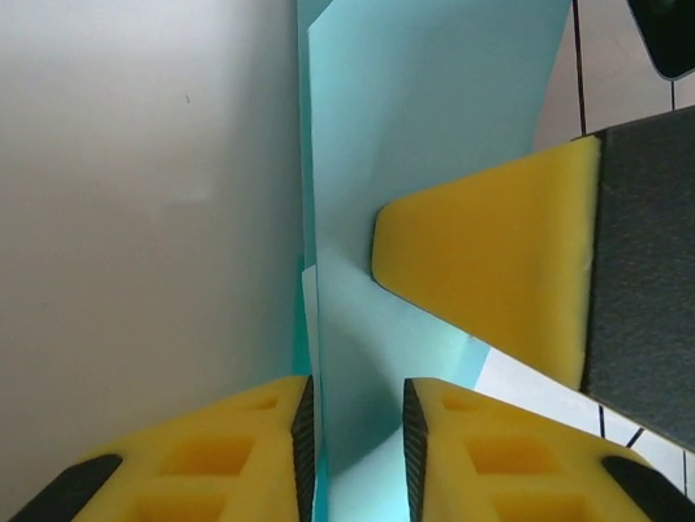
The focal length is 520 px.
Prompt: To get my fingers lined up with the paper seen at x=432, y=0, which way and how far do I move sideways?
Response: Right: 1.9 cm

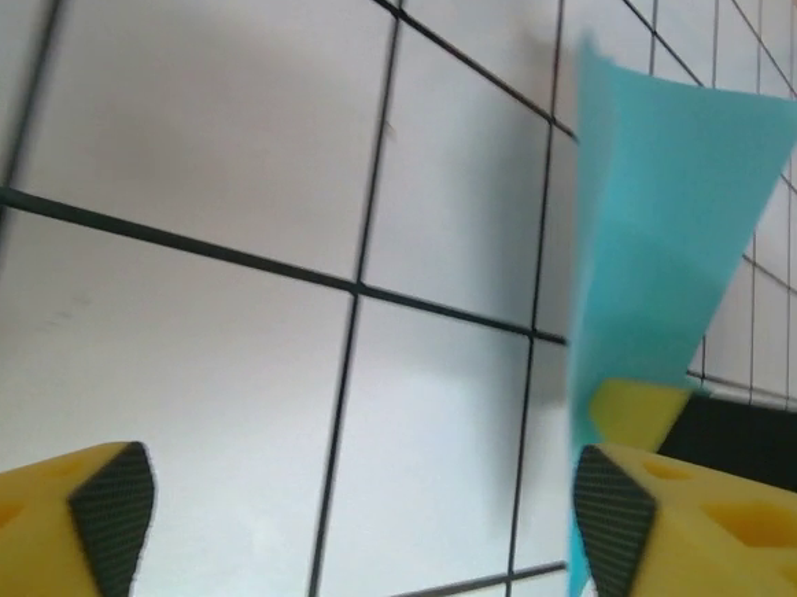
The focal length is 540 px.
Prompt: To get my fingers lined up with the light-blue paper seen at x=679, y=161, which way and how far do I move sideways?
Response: Right: 12.9 cm

